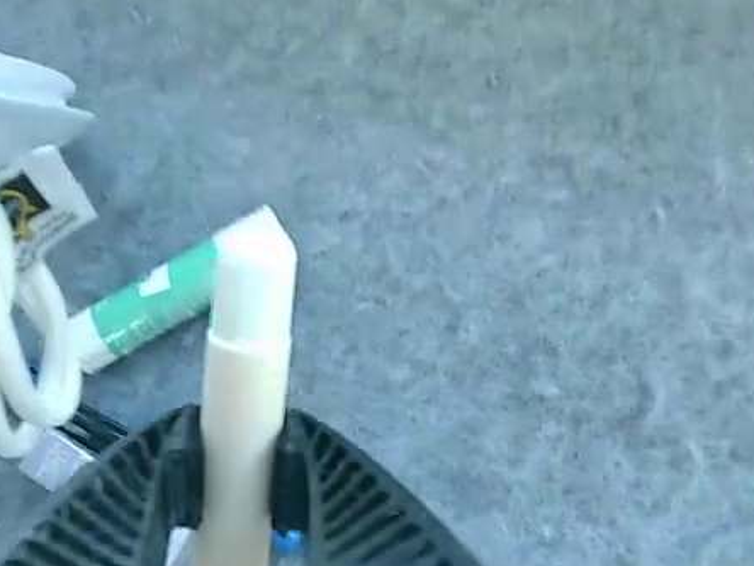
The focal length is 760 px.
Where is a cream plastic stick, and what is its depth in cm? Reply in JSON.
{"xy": [247, 371], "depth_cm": 12.0}
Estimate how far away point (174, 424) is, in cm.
12.9
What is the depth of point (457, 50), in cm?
27.3
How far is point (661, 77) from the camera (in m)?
0.256
